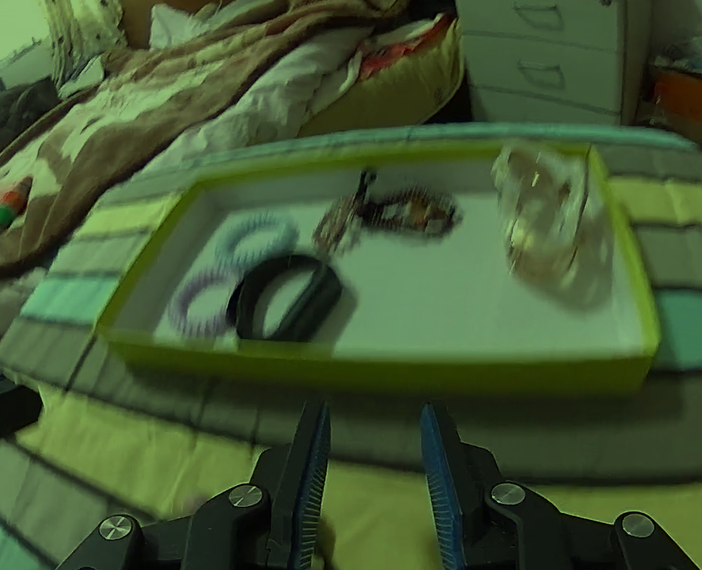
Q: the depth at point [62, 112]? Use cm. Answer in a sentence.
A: The distance from the camera to point [62, 112] comes out to 143.7 cm.
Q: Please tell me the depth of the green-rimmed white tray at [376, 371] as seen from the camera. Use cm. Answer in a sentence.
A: Measured from the camera, the green-rimmed white tray at [376, 371] is 16.9 cm away.
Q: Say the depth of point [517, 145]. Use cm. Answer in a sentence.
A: Seen from the camera, point [517, 145] lies at a depth of 22.4 cm.
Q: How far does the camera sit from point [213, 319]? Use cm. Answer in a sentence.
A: The depth of point [213, 319] is 23.1 cm.
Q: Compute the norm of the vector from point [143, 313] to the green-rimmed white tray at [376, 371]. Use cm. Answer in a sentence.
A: The straight-line distance between point [143, 313] and the green-rimmed white tray at [376, 371] is 16.6 cm.
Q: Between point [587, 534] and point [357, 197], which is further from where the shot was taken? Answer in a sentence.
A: Of point [357, 197] and point [587, 534], the one sitting further away is point [357, 197].
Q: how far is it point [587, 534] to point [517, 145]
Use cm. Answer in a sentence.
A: The actual distance between point [587, 534] and point [517, 145] is close to 21.0 cm.
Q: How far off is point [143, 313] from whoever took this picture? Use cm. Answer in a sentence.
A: Point [143, 313] is at a depth of 25.3 cm.
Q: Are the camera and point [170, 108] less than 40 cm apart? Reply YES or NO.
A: NO
